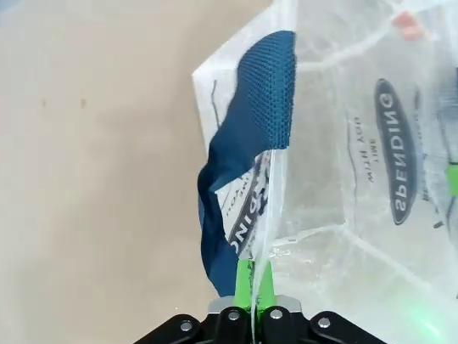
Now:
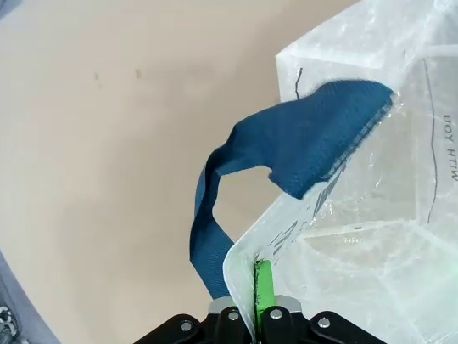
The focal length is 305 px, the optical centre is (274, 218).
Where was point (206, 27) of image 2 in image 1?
[156, 64]
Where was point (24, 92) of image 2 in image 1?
out of view
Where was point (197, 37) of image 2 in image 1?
[146, 74]
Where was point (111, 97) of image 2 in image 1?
[59, 127]
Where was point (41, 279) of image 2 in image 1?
out of view
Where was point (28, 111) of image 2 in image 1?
out of view
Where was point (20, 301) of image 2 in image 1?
out of view
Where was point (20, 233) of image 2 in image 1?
out of view
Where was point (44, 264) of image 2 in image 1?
out of view
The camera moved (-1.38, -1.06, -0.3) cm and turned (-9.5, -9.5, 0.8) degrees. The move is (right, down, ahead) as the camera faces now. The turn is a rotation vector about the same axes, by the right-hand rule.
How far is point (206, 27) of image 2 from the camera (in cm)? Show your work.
Same point in image 1: (156, 64)
Lens distortion: too large to triangulate
Depth by eye ~ 30.7 cm
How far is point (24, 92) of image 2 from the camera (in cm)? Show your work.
Same point in image 1: out of view, so can't triangulate
Depth by eye ~ 29.8 cm
